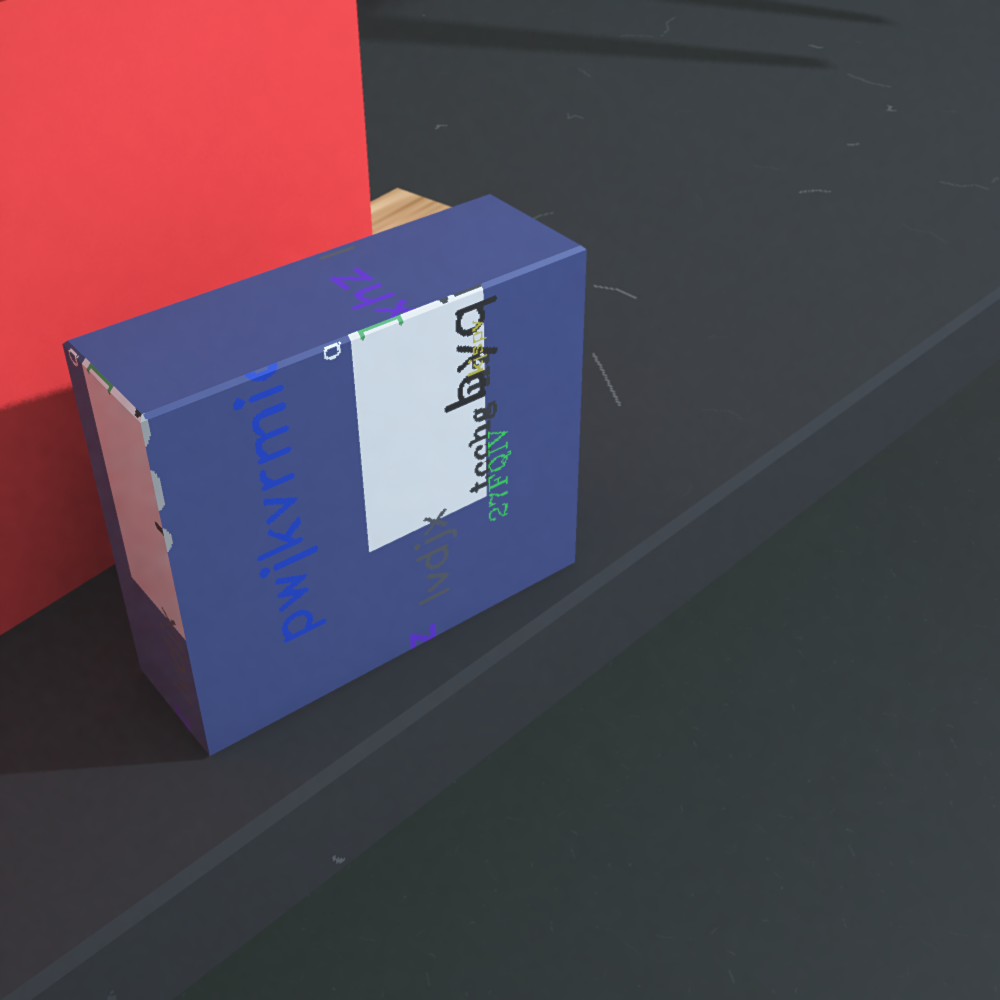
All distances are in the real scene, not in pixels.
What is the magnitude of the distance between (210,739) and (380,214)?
6.84 inches

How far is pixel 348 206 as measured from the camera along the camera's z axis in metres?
0.311

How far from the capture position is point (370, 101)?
50.6 centimetres

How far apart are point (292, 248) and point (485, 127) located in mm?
204

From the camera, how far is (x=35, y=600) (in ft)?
0.933

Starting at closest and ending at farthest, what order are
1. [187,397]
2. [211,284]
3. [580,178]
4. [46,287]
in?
[187,397] < [46,287] < [211,284] < [580,178]

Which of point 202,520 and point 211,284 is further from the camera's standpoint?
point 211,284

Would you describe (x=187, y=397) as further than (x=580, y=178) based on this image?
No

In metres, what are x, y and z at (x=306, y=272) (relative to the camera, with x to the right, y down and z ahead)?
(-0.035, -0.041, 0.241)

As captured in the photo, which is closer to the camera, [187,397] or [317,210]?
[187,397]

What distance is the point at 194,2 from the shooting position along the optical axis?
256 mm

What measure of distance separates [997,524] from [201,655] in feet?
4.436

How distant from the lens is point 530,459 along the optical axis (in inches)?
10.60

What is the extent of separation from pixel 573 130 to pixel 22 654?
292 mm

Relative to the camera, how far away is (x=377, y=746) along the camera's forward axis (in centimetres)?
25.8

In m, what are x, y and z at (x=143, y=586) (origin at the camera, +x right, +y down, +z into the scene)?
(-0.064, 0.016, 0.244)

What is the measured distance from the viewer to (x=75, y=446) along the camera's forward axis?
0.906 feet

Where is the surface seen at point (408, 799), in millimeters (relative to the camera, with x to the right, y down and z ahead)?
(-19, 61, 275)

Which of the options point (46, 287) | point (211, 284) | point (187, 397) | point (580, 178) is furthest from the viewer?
point (580, 178)

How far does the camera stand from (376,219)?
1.212ft

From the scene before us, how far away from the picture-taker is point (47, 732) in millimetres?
259

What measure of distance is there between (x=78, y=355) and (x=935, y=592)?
126.4cm

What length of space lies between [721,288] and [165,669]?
0.210 metres
